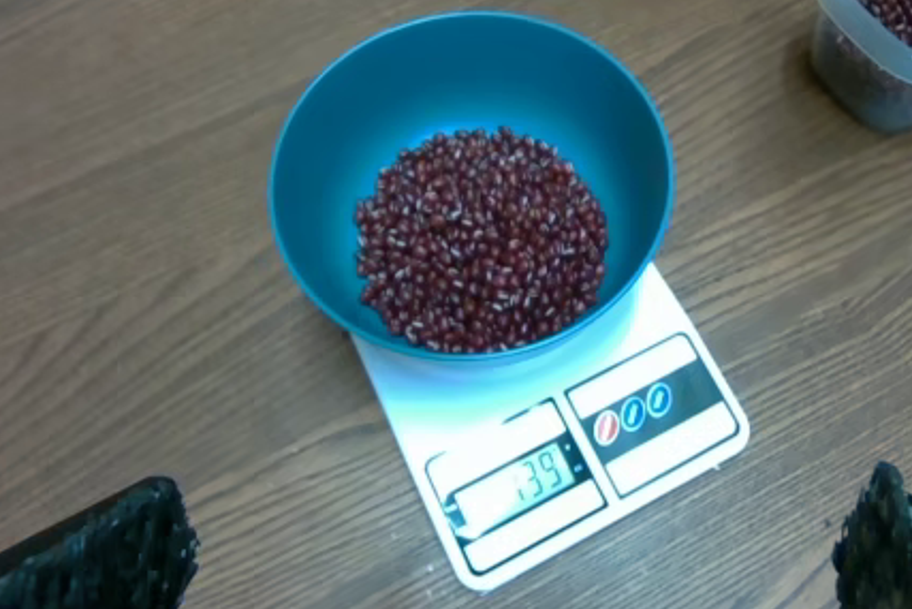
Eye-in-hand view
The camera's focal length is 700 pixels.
Prompt: I need the approach-axis distance from the fingertips to the scale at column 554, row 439. Report lengths in cm.
Response: approx. 18.8 cm

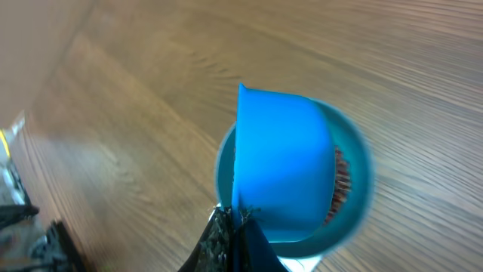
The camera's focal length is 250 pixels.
Prompt: I need the approach-axis distance from the fingertips to the bowl at column 336, row 233. Report lengths in cm.
Response: approx. 11.1 cm

